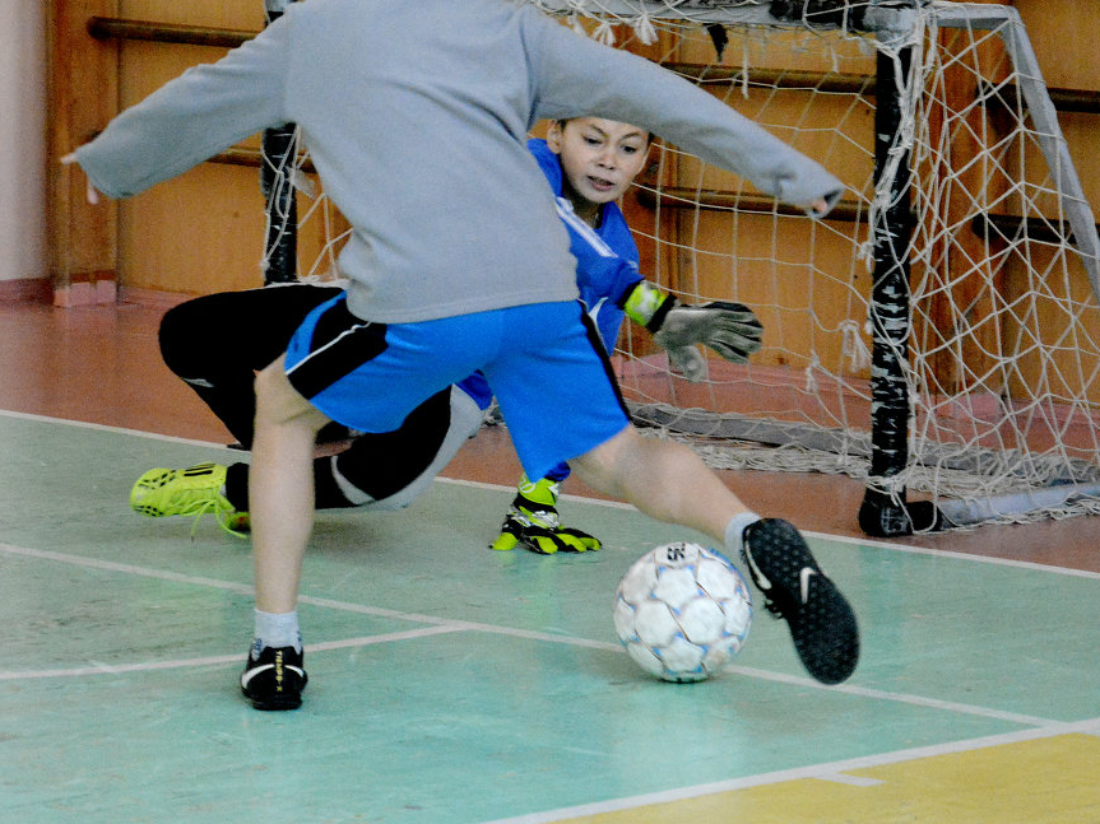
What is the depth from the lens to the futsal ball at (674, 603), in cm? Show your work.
Edges: (685, 542), (685, 682)
Physical span across the view ≈ 26.4 cm
Span in pixels = 682 - 542 = 140 px
Focal length ≈ 4250 px
Depth = focal length × physical span / span in pixels = 4250 × 26.4 / 140 = 801.4 cm
